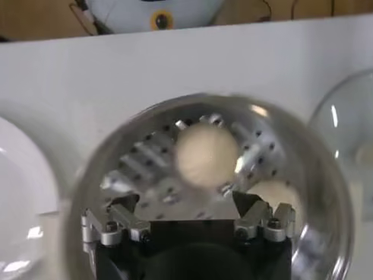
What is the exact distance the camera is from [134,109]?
44.4cm

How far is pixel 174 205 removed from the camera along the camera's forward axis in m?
0.315

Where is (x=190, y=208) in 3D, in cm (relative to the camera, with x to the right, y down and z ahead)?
(0.5, 8.6, 31.7)

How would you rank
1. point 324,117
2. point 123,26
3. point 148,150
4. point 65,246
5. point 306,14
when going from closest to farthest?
point 65,246 < point 148,150 < point 324,117 < point 123,26 < point 306,14

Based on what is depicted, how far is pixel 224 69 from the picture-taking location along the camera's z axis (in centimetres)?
45.4

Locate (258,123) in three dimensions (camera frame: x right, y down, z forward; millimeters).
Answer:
(89, -20, 313)

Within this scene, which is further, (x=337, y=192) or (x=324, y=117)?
(x=324, y=117)

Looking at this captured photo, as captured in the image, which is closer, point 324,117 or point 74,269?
point 74,269

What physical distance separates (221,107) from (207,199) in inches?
4.58

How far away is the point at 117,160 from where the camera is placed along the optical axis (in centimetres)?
29.9

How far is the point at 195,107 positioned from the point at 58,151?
0.920 feet

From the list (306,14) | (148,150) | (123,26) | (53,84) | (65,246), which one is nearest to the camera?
(65,246)

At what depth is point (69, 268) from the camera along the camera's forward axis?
241 millimetres

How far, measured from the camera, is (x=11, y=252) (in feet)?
1.448

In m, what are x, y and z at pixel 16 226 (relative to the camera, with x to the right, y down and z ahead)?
(-0.311, 0.159, 0.441)

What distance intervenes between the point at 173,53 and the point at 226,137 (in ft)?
0.751

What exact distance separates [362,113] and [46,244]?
0.564 m

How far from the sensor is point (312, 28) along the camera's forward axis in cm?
46.3

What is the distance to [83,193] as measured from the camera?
25.6cm

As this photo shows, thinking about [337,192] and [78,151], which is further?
[78,151]

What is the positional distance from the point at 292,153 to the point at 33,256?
46.6cm

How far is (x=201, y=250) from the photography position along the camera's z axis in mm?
135

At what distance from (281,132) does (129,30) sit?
783 mm
